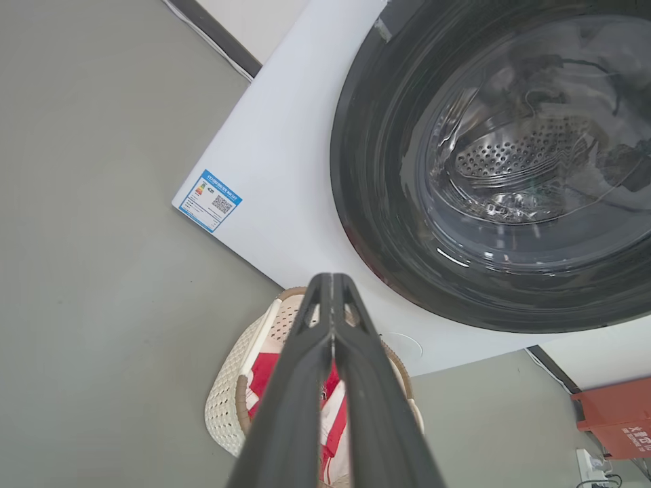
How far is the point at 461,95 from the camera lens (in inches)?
15.01

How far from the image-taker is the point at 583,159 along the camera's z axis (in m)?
0.400

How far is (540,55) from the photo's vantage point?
337mm

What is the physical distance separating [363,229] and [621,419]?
5.699ft

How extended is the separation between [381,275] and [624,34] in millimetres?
388

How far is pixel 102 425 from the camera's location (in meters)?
0.396

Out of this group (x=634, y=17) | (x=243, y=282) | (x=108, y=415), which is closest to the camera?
(x=634, y=17)

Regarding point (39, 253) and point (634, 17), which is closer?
point (634, 17)

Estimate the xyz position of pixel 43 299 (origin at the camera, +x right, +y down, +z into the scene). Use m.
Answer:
(-0.361, 0.071, 0.420)

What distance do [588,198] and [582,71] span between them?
167 millimetres

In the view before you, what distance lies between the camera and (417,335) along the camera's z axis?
0.638 meters

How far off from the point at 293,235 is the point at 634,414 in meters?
1.794

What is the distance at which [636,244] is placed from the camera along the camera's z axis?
41.0 cm

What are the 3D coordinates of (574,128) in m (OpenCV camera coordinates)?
(0.298, -0.139, 0.383)

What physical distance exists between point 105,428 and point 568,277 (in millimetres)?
657

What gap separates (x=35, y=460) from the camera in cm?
34.2

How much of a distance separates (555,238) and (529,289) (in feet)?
0.280

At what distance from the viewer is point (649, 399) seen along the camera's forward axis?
1322mm

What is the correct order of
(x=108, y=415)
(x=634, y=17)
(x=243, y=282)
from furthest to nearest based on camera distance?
(x=243, y=282)
(x=108, y=415)
(x=634, y=17)

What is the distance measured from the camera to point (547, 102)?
1.223 feet

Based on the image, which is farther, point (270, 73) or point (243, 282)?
point (243, 282)

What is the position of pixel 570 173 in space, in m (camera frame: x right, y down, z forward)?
(0.318, -0.092, 0.415)
